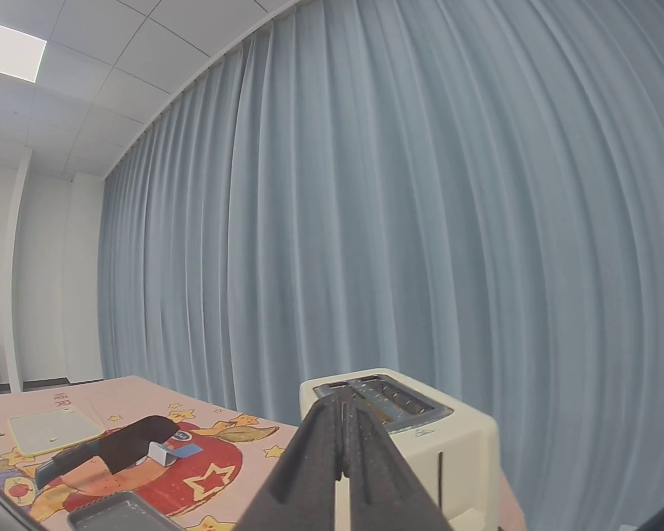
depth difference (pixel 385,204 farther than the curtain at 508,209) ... 221 millimeters
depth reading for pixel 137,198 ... 2188 millimeters
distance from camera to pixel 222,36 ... 1512 millimeters
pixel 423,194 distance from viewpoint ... 865 millimeters
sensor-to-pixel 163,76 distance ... 1756 millimeters
